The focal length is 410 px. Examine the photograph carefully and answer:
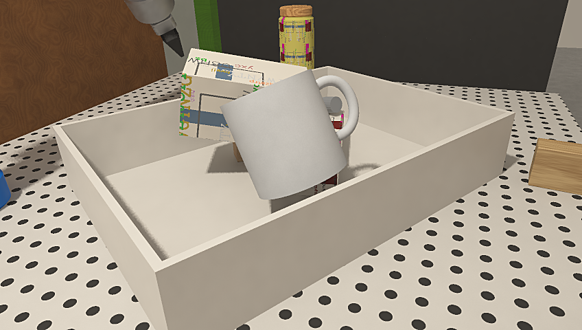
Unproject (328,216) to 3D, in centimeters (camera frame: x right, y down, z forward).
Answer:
(2.8, 3.8, 30.9)

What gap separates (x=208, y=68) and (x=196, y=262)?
0.762 ft

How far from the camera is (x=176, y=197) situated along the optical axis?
445 millimetres

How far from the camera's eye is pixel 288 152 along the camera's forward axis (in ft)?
1.10

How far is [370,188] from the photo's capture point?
33.0cm

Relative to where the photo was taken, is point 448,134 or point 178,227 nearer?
point 178,227

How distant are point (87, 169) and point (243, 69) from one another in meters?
0.18

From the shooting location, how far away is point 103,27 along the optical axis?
33.06 inches

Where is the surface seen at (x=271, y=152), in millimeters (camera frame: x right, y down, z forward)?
(-16, -10, 336)

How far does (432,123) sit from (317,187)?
193 mm

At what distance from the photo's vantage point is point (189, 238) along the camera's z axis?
0.38 metres

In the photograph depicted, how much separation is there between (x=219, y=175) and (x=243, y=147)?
0.479 feet

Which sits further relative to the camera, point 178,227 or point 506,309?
point 178,227

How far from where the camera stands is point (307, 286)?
1.057 ft

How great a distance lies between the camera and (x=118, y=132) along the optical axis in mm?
486

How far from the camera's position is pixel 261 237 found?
10.76 inches

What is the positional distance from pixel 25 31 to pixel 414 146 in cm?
65.4

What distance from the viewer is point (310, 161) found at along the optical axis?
33.8 centimetres

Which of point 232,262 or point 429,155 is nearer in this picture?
point 232,262

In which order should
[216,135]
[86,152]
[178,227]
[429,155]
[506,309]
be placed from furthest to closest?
[86,152], [216,135], [178,227], [429,155], [506,309]

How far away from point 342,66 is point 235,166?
0.62 meters

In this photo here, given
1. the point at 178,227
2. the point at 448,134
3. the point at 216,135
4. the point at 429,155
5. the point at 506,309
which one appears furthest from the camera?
the point at 448,134

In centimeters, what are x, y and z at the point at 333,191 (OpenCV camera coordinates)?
(3.1, 2.0, 30.5)
